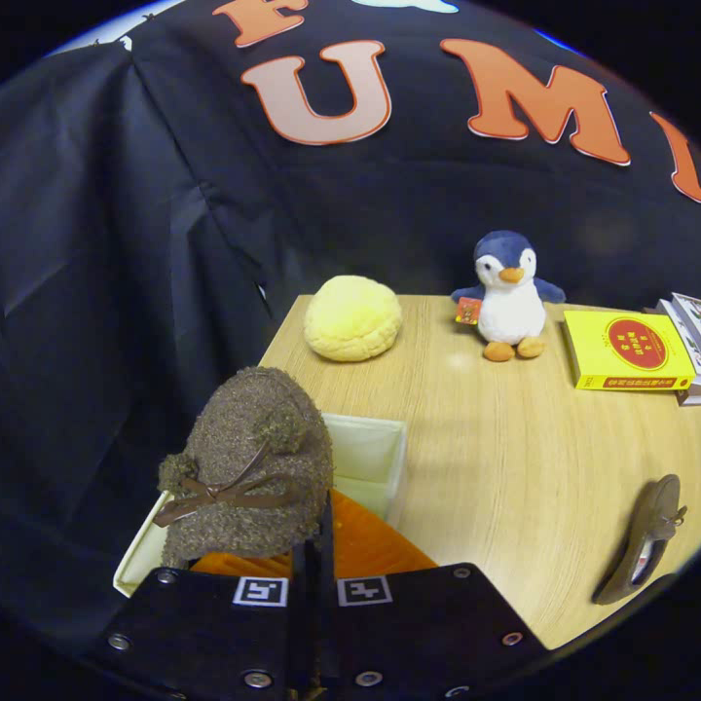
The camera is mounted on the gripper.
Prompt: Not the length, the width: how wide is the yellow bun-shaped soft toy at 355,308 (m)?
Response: Looks like 0.154 m.

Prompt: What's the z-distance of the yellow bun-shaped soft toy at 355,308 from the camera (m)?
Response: Around 0.489 m.

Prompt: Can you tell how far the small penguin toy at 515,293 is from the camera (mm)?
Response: Looks like 424 mm.

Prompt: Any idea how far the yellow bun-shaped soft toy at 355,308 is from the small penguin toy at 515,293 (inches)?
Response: Best guess: 10.3 in.

